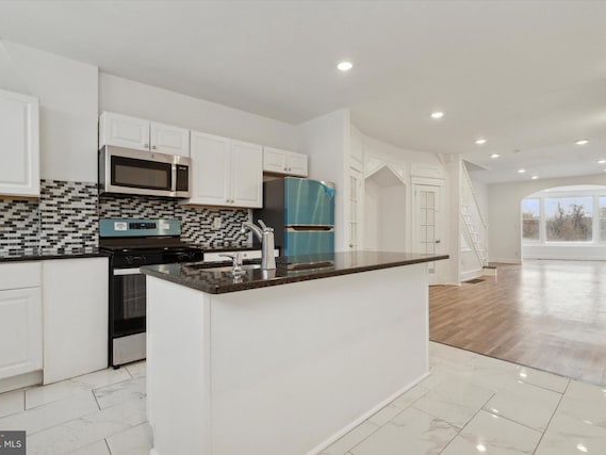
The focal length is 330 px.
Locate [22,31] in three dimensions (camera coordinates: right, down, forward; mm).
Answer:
(-2147, -1501, 2450)

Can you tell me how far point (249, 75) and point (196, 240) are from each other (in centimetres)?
186

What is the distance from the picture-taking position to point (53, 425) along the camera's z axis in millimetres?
1872

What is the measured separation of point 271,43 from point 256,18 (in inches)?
12.2

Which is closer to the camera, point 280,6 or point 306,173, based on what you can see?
point 280,6

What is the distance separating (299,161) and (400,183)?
2.83m

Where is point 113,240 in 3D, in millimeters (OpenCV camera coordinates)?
(-1799, 121, 3059)

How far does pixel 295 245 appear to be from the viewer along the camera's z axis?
376 centimetres

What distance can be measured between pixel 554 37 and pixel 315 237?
2.77m

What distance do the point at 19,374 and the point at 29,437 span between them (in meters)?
0.74

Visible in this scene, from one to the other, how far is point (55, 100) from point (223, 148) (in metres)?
1.52

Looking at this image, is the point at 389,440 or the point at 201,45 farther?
the point at 201,45

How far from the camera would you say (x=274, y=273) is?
5.05 ft

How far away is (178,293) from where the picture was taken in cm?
145

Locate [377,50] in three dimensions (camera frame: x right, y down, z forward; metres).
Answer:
(0.62, -1.49, 2.79)

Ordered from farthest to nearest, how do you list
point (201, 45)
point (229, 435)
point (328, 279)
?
point (201, 45)
point (328, 279)
point (229, 435)

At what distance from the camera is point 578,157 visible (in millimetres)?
7376

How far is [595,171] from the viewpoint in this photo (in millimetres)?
9205

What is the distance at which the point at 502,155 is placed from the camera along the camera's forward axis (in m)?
7.00

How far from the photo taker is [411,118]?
15.1 ft

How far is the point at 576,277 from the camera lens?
7.59 m

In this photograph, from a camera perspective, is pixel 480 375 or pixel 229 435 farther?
pixel 480 375

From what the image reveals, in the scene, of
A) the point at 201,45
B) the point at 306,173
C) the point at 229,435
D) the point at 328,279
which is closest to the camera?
the point at 229,435
